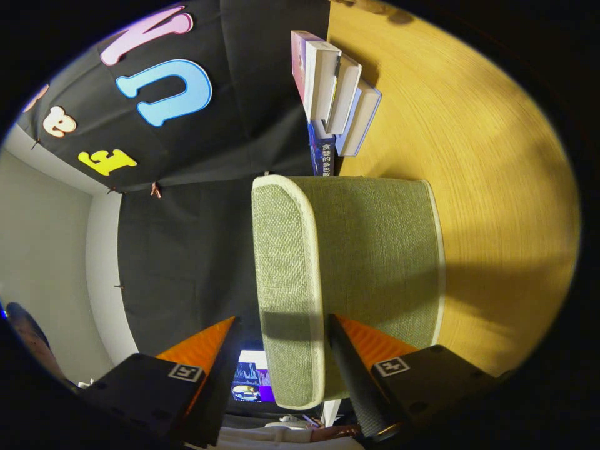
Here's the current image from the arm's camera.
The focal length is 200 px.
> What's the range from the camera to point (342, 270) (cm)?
Close to 15.6 centimeters.
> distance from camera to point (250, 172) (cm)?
I'd estimate 105.1 centimeters.
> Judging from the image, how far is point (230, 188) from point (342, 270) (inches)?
~39.8 inches
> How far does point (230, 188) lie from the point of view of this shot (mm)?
Around 1042 millimeters.
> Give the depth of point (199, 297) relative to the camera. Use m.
0.928 meters.
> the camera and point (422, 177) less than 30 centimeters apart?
yep
